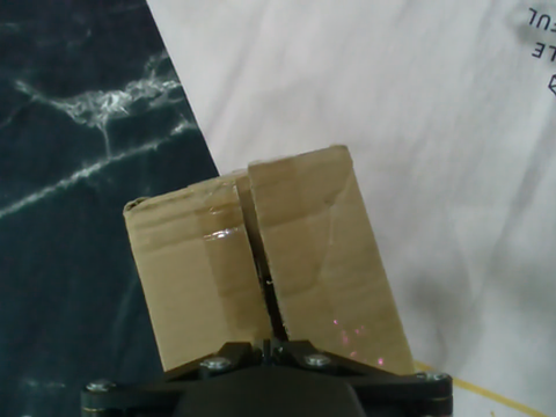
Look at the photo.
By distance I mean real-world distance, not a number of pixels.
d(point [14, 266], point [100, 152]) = 0.11 m
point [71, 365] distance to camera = 0.39 m
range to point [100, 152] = 0.39 m
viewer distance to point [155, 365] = 0.39 m
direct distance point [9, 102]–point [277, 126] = 0.20 m
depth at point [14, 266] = 0.39 m
